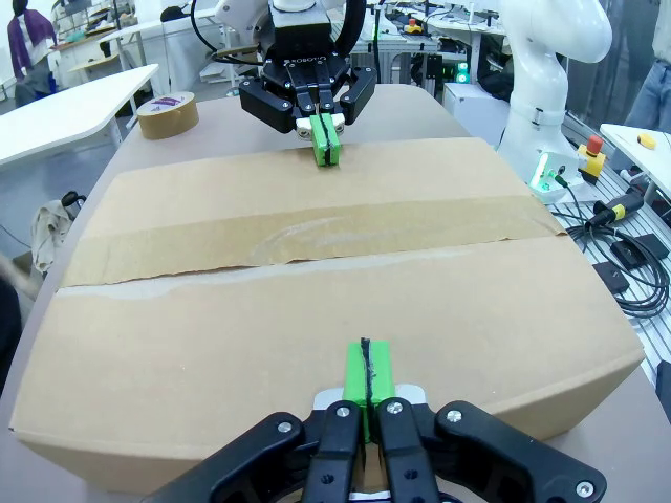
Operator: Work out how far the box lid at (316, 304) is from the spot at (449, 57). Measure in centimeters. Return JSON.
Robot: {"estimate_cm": 302.7}
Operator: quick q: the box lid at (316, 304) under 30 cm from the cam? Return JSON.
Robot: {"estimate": true}
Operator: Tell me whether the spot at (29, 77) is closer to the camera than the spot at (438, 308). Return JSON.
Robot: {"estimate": false}
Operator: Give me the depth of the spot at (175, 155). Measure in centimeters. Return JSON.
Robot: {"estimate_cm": 54.8}
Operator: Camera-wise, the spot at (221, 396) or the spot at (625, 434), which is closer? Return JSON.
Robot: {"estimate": "spot at (221, 396)"}
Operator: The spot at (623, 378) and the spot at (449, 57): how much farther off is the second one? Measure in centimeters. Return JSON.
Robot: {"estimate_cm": 244.3}
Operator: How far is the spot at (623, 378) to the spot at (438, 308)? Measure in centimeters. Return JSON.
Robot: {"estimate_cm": 11.7}
